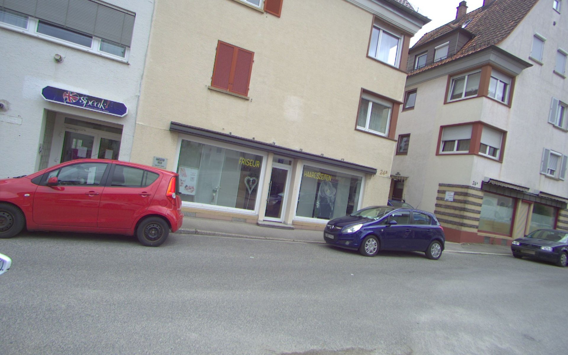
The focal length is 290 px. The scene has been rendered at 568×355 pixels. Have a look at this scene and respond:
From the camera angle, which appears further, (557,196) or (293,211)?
(557,196)

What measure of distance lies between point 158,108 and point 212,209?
3.54 metres

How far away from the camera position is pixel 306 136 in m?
11.0

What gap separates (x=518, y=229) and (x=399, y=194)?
6.64m

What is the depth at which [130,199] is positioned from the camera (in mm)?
5636

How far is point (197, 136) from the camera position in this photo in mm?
9307

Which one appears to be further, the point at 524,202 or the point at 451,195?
the point at 524,202

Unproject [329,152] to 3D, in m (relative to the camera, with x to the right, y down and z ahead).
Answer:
(1.74, -1.26, 11.48)

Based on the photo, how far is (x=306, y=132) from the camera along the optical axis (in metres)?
11.0

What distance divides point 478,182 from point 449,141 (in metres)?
2.83

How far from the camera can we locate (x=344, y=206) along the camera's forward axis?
12.5m

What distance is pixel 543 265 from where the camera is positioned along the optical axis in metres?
11.6

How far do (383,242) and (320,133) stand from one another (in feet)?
15.9

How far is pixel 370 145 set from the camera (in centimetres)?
1222

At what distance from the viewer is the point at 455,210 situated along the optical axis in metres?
15.3

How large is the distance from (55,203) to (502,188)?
1882 centimetres

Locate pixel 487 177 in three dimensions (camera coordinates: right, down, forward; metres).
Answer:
(10.52, -0.42, 15.22)

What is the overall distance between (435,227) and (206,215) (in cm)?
732

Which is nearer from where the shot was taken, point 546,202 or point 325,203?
point 325,203

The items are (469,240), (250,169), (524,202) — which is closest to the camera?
(250,169)

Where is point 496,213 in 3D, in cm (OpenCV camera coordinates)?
(1167, 147, 1610)

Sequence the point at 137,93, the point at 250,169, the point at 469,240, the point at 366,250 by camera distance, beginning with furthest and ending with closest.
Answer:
1. the point at 469,240
2. the point at 250,169
3. the point at 137,93
4. the point at 366,250

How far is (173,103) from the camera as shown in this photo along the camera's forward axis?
30.1 feet
